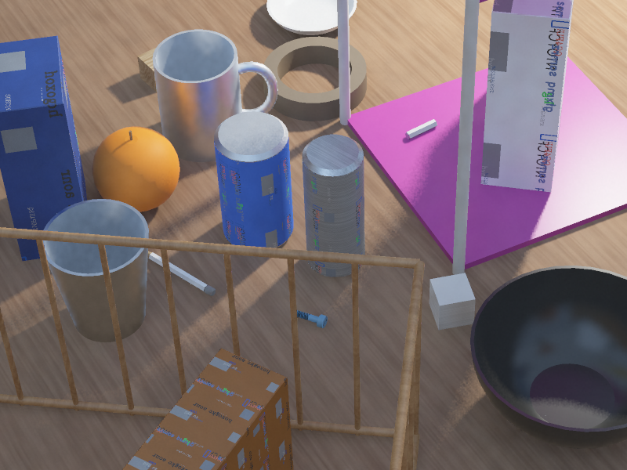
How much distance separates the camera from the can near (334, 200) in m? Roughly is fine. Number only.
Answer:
1.3
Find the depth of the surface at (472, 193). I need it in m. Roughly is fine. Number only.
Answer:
1.5
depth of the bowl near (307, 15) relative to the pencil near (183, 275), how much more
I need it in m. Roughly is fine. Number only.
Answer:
0.3
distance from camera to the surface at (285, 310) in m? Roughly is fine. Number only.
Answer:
1.4
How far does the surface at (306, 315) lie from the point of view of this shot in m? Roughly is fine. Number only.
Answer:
1.4
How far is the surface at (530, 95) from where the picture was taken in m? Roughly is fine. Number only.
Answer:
1.4
